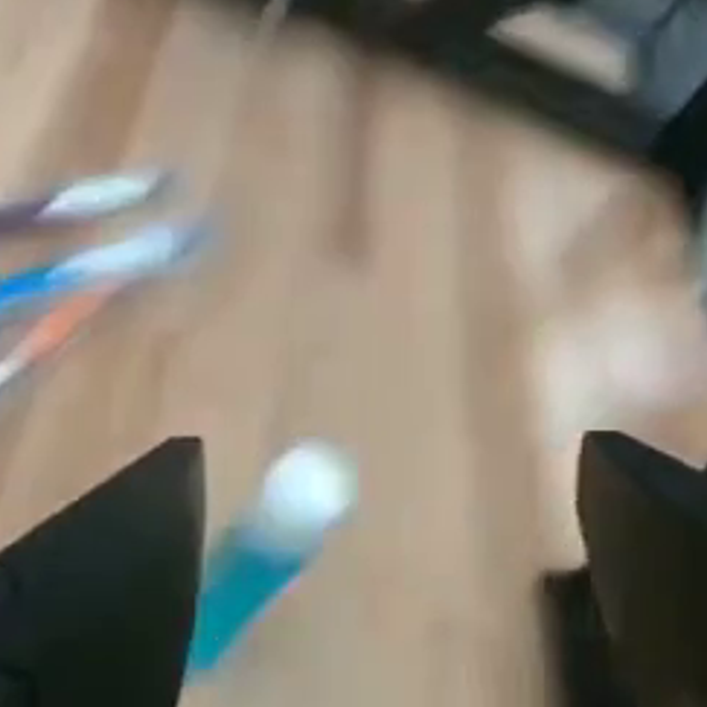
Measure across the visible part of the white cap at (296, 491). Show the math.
Physical size ≈ 2.1 cm
Endpoints: (272, 466), (329, 524)
Size in the image = √((329 - 272)² + (524 - 466)²) = 81 px
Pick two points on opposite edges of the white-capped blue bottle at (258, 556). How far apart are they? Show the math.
Physical size ≈ 2.1 cm
Endpoints: (227, 532), (289, 580)
Size in the image = √((289 - 227)² + (580 - 532)²) = 78 px
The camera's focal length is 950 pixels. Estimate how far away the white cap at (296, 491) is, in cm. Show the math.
Depth = focal length × physical size / size in the image = 950 × 2.1 / 81 = 24.6 cm
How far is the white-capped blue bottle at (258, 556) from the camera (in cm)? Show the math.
Depth = focal length × physical size / size in the image = 950 × 2.1 / 78 = 25.6 cm
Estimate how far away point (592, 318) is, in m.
0.52
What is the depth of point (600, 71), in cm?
72.8
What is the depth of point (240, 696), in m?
0.30
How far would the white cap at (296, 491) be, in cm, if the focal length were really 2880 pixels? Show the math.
Depth = focal length × physical size / size in the image = 2880 × 2.1 / 81 = 74.7 cm
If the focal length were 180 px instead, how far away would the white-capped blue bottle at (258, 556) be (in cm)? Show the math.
Depth = focal length × physical size / size in the image = 180 × 2.1 / 78 = 4.8 cm
